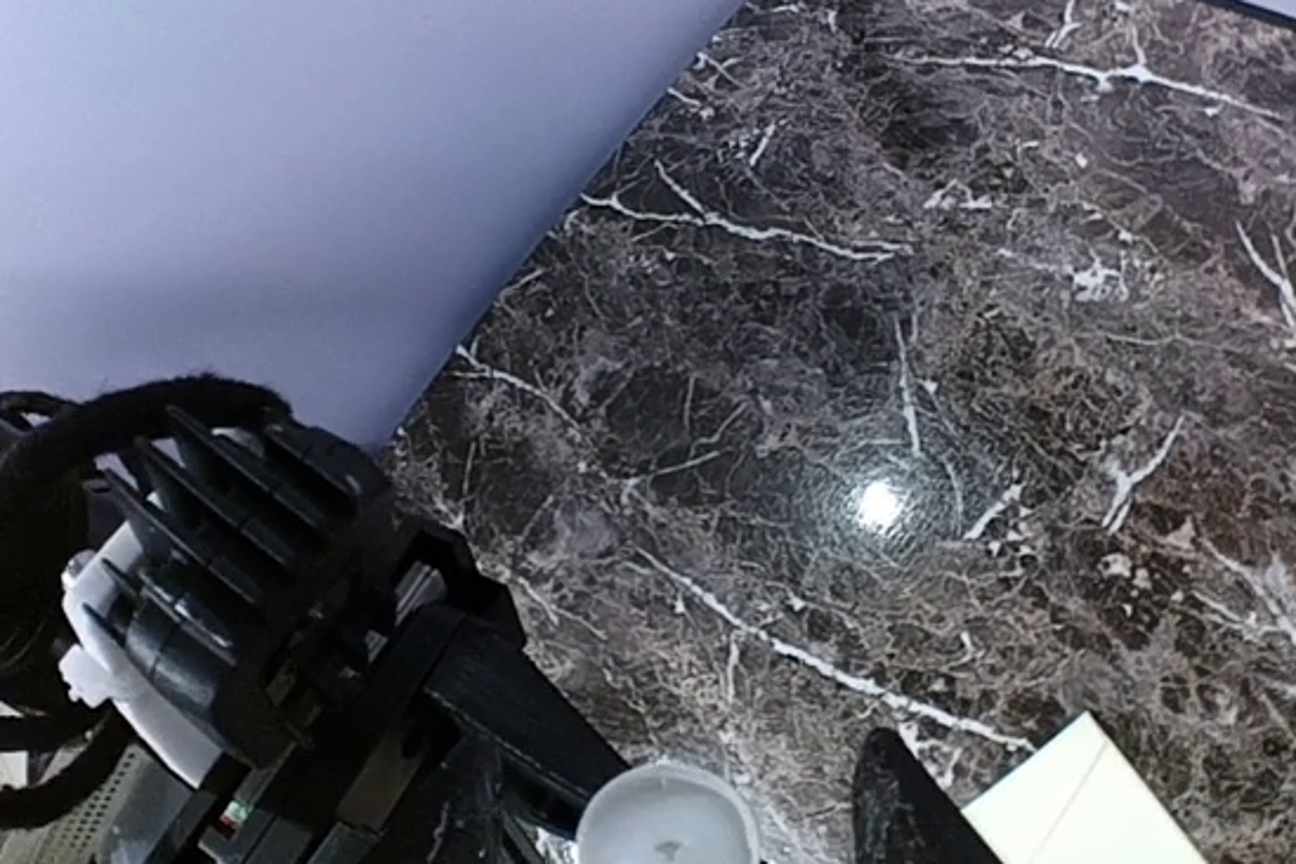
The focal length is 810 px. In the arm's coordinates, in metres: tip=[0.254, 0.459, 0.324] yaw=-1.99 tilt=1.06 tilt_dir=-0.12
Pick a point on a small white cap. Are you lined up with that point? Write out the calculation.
Small white cap: at (666, 841)
Where the gripper would land if lowered straight down: (677, 769)
Gap right in the image ≈ 0.003 m
Gap up in the image ≈ -0.009 m
Image right, in the arm's axes = (cos(yaw), sin(yaw)) = (cos(-1.99), sin(-1.99)) = (-0.407, -0.913)
Image up, in the arm's axes = (-sin(yaw), cos(yaw)) = (0.913, -0.407)
Move = gap right × image right + gap up × image up = 0.003 × (-0.407, -0.913) + (-0.009) × (0.913, -0.407) = (-0.009, 0.001) m
Goal = tip + move = (0.254, 0.459) + (-0.009, 0.001) = (0.245, 0.460) m
Distance to move = √((-0.009)² + 0.001²) = 0.009 m
Lined up (within 0.02 m)? 0.009 < 0.02, so yes
